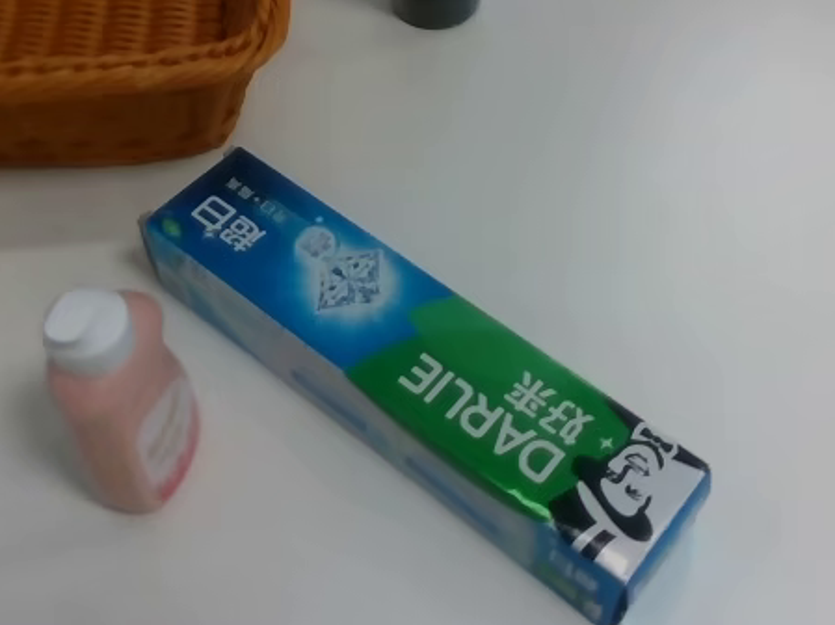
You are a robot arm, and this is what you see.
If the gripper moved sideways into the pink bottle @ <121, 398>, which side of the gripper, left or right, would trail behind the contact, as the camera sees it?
Right

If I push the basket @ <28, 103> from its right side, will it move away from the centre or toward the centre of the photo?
Away from the centre

